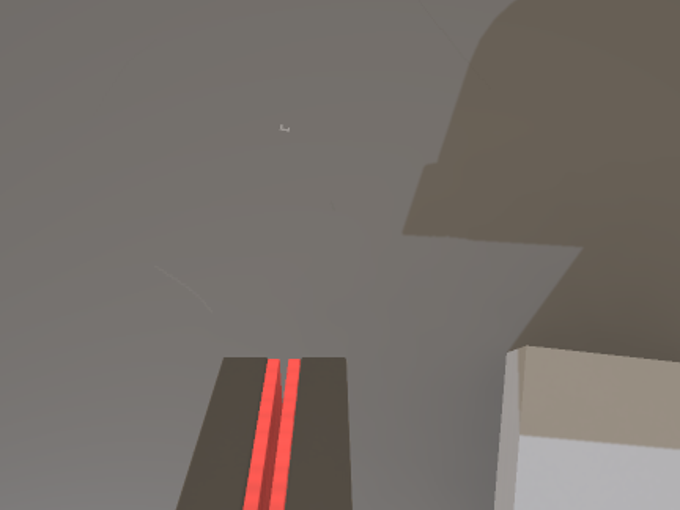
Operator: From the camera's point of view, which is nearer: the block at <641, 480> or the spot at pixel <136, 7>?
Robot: the block at <641, 480>
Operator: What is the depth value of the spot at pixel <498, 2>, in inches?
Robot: 5.7 in
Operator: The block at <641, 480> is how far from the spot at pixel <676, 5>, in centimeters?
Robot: 8.4 cm
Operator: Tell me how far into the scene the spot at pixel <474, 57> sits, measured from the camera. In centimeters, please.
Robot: 14.5 cm
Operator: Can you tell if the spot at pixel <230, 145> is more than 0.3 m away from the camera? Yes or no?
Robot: no
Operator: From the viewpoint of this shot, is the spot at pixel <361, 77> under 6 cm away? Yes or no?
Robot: no
